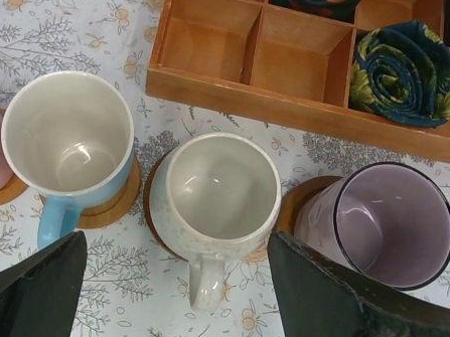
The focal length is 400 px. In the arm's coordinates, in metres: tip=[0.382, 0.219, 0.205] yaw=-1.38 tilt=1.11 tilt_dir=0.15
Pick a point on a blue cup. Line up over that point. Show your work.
Blue cup: pixel (68, 132)
Where the gripper would land: (161, 268)
Error right in the picture ≈ -0.077 m
Error up in the picture ≈ 0.106 m
Picture right, in the arm's axes = (cos(yaw), sin(yaw)) = (cos(-1.38), sin(-1.38)) = (0.190, -0.982)
Picture up, in the arm's axes = (-sin(yaw), cos(yaw)) = (0.982, 0.190)
Move = error right × picture right + error up × picture up = -0.077 × (0.190, -0.982) + 0.106 × (0.982, 0.190) = (0.089, 0.096) m
New position = tip + move = (0.382, 0.219) + (0.089, 0.096) = (0.471, 0.315) m
Length of the move = √(0.089² + 0.096²) = 0.131 m
Lined up to begin with (within 0.02 m)? 0.131 ≥ 0.02, so no
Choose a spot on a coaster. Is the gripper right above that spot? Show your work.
Coaster: pixel (299, 195)
Where the gripper would land: (161, 268)
Error right in the picture ≈ 0.123 m
Error up in the picture ≈ 0.064 m
Picture right, in the arm's axes = (cos(yaw), sin(yaw)) = (cos(-1.38), sin(-1.38)) = (0.190, -0.982)
Picture up, in the arm's axes = (-sin(yaw), cos(yaw)) = (0.982, 0.190)
Move = error right × picture right + error up × picture up = 0.123 × (0.190, -0.982) + 0.064 × (0.982, 0.190) = (0.086, -0.109) m
New position = tip + move = (0.382, 0.219) + (0.086, -0.109) = (0.468, 0.110) m
Length of the move = √(0.086² + (-0.109)²) = 0.139 m
Lined up (within 0.02 m)? 0.139 ≥ 0.02, so no
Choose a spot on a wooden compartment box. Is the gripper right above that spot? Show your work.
Wooden compartment box: pixel (239, 54)
Where the gripper would land: (161, 268)
Error right in the picture ≈ 0.073 m
Error up in the picture ≈ 0.205 m
Picture right, in the arm's axes = (cos(yaw), sin(yaw)) = (cos(-1.38), sin(-1.38)) = (0.190, -0.982)
Picture up, in the arm's axes = (-sin(yaw), cos(yaw)) = (0.982, 0.190)
Move = error right × picture right + error up × picture up = 0.073 × (0.190, -0.982) + 0.205 × (0.982, 0.190) = (0.215, -0.033) m
New position = tip + move = (0.382, 0.219) + (0.215, -0.033) = (0.597, 0.186) m
Length of the move = √(0.215² + (-0.033)²) = 0.218 m
Lined up (within 0.02 m)? 0.218 ≥ 0.02, so no
